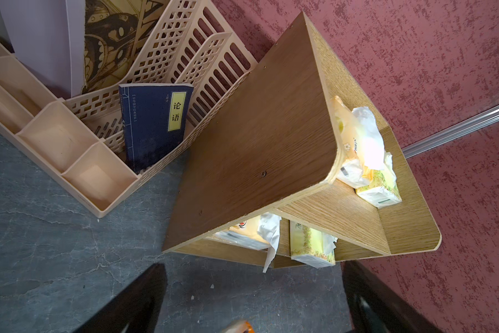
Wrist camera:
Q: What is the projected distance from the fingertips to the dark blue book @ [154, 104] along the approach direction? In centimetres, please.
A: 30.2 centimetres
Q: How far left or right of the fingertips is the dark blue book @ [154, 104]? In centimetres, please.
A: left by 19.0 centimetres
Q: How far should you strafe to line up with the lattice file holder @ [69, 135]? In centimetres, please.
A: left by 33.5 centimetres
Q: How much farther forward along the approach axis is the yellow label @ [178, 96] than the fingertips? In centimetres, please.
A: 33.6 centimetres
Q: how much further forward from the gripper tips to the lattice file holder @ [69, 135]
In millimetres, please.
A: 261 millimetres
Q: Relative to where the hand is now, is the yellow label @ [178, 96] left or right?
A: left
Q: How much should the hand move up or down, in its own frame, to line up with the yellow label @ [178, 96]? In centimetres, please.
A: up by 3.3 centimetres
